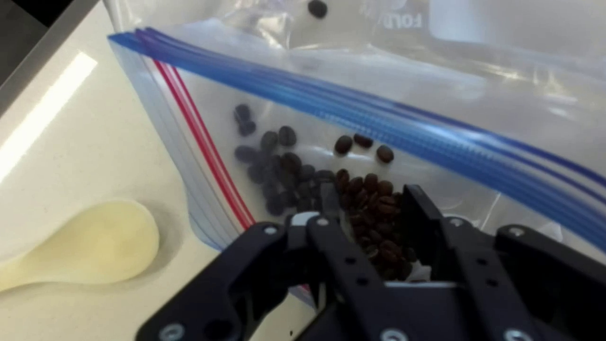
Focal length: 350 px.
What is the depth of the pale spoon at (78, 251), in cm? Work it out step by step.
Actual span ≈ 3.0 cm
Edge pixels: (75, 215), (81, 284)
Span in pixels = √((81 - 75)² + (284 - 215)²) = 69 px
Depth = focal length × actual span / span in pixels = 350 × 3.0 / 69 = 15.2 cm
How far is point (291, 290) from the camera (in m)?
0.17
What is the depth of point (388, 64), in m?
0.20
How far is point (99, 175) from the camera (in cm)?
16.6
